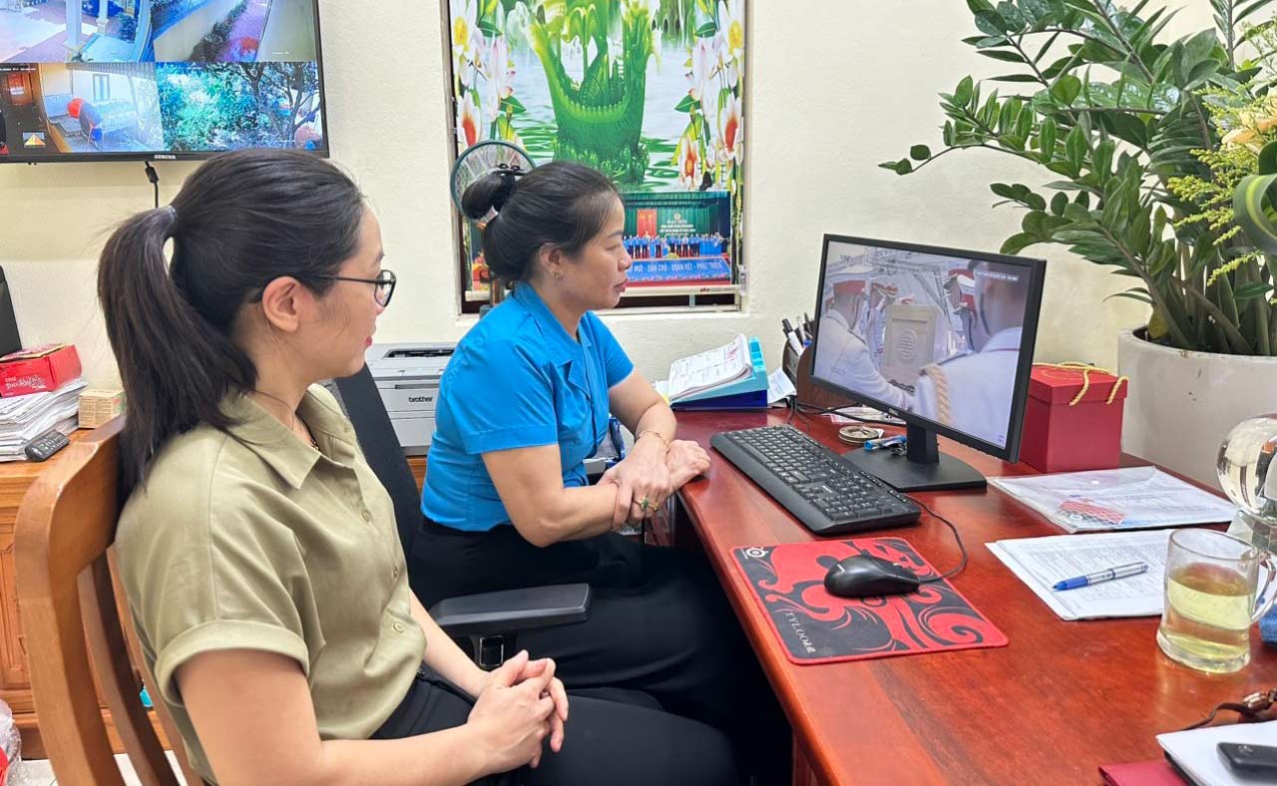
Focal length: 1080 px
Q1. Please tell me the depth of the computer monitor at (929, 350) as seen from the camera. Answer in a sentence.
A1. From where the picture was taken, the computer monitor at (929, 350) is about 158.0 cm away.

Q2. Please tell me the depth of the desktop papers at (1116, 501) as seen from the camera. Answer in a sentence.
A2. From where the picture was taken, the desktop papers at (1116, 501) is about 147.0 cm away.

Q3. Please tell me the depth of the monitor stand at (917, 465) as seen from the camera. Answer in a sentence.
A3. From where the picture was taken, the monitor stand at (917, 465) is about 164.3 cm away.

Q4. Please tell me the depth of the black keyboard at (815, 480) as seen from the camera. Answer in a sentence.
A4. From where the picture was taken, the black keyboard at (815, 480) is about 156.0 cm away.

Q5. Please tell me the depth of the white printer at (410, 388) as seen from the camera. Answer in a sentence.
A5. From where the picture was taken, the white printer at (410, 388) is about 200.5 cm away.

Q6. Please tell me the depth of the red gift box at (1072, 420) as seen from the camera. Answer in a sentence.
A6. From where the picture was taken, the red gift box at (1072, 420) is about 161.4 cm away.

